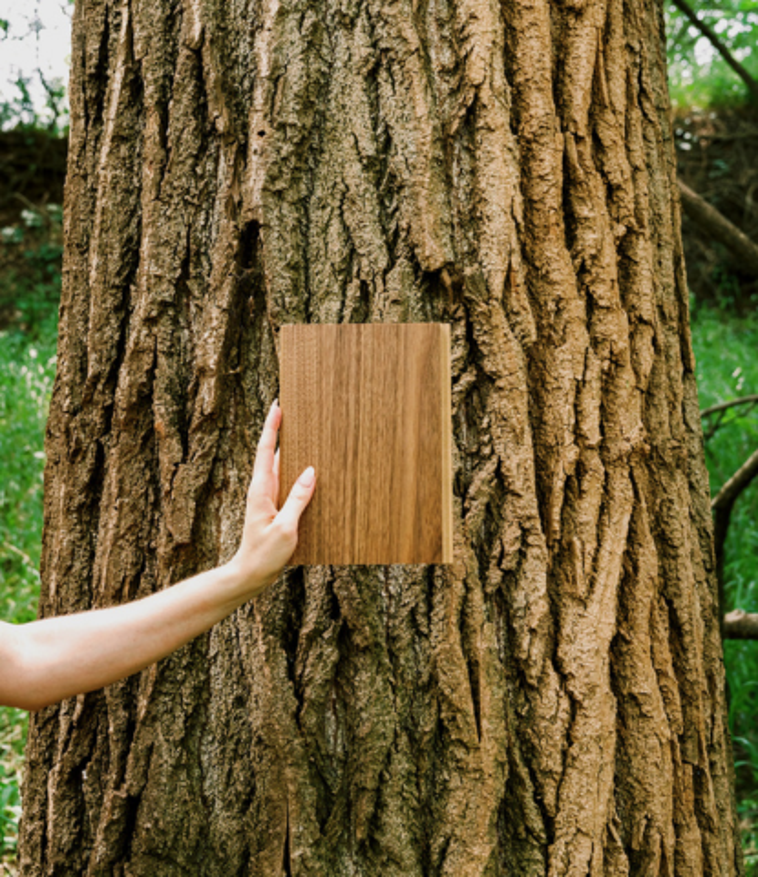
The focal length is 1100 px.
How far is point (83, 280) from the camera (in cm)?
126.0
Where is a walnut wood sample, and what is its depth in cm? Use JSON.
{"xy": [369, 441], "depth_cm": 100.4}
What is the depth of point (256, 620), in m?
1.152
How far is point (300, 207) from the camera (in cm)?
115.3
